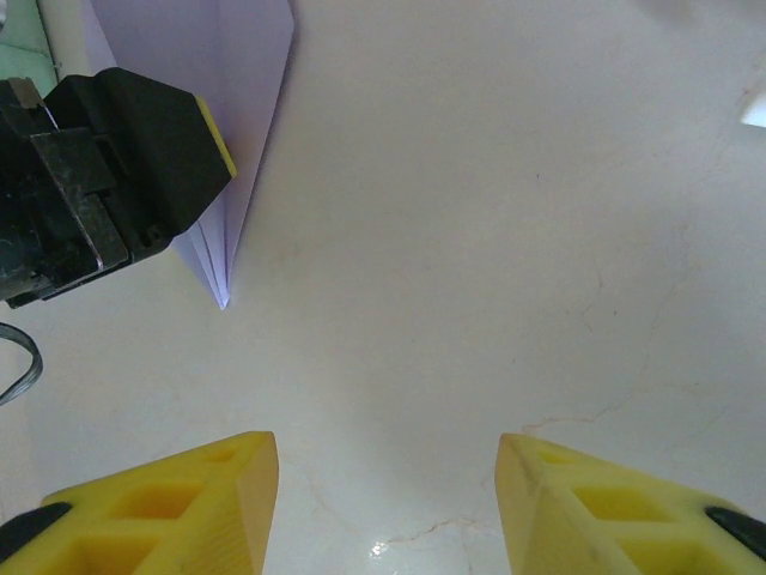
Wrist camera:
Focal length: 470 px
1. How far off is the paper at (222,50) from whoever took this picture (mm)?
226 mm
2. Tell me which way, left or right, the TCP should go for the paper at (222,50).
left
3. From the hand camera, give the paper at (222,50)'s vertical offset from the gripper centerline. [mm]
73 mm up
